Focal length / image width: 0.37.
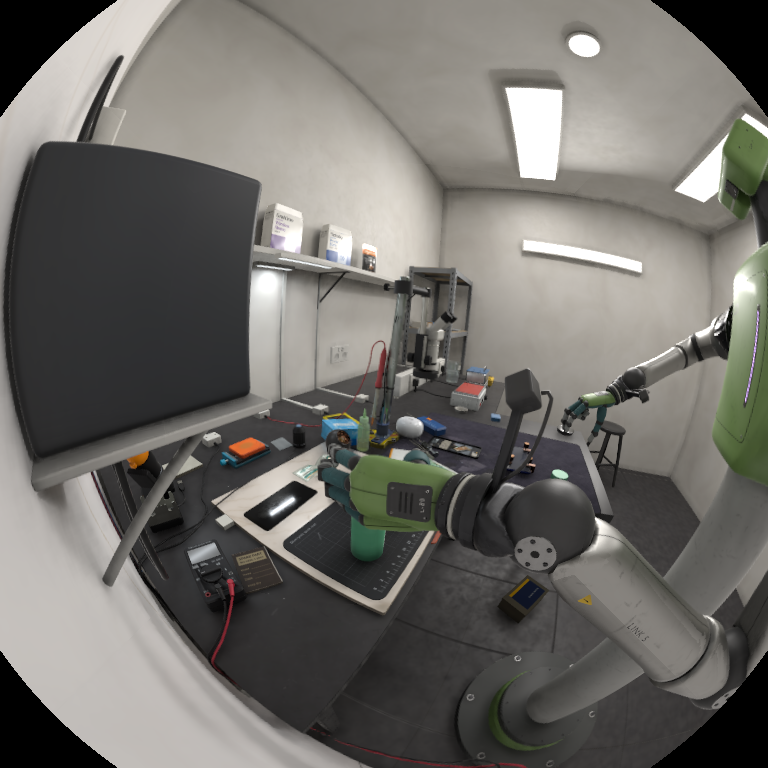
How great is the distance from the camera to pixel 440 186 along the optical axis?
227.3 centimetres

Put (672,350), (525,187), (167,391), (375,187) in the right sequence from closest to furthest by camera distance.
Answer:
1. (167,391)
2. (672,350)
3. (375,187)
4. (525,187)

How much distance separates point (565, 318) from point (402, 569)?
8.221 ft

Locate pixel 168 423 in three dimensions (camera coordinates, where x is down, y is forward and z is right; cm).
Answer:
(1.5, 8.2, -7.9)

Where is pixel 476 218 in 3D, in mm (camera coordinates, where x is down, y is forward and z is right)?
(-1588, 2282, 888)

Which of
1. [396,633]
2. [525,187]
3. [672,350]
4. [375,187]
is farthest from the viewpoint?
[525,187]

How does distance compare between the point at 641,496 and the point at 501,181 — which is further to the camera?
the point at 501,181

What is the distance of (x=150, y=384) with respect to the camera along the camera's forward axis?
7.4cm

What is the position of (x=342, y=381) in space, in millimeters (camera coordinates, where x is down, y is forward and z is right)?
(-13, 1507, -224)

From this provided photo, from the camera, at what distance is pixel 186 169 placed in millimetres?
62

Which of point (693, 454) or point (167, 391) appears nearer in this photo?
point (167, 391)

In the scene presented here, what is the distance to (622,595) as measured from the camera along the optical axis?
10.0 cm

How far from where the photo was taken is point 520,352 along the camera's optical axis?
2.371 m

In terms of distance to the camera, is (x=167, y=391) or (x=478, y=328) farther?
(x=478, y=328)

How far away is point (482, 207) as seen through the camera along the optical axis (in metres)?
2.226

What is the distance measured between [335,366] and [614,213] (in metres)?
2.789

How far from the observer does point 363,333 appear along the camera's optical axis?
1.620m

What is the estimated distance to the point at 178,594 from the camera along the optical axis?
0.255 m

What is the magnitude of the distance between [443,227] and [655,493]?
324.4cm

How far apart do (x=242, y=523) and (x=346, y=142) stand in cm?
163.2

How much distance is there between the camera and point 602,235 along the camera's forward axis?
1747 millimetres

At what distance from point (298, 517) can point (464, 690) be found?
922 millimetres

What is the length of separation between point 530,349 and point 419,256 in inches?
50.73
